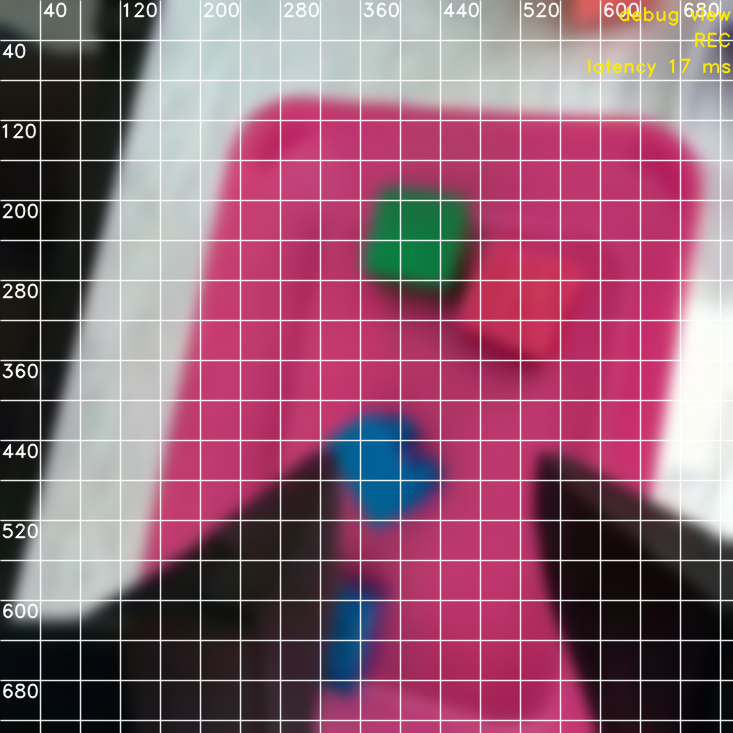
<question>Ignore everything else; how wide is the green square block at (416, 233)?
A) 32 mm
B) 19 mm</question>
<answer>A) 32 mm</answer>
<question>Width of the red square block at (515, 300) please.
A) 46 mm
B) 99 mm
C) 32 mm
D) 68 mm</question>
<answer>C) 32 mm</answer>
